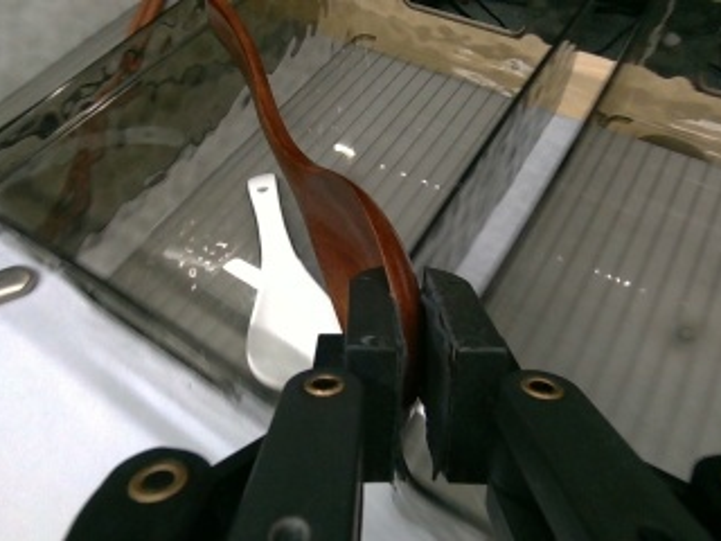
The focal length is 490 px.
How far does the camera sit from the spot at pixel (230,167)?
The depth is 28.5 cm.
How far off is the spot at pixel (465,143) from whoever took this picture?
That's 28.6 cm.
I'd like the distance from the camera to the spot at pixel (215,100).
The spot at pixel (215,100) sits about 27.5 cm away.
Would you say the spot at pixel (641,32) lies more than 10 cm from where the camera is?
Yes
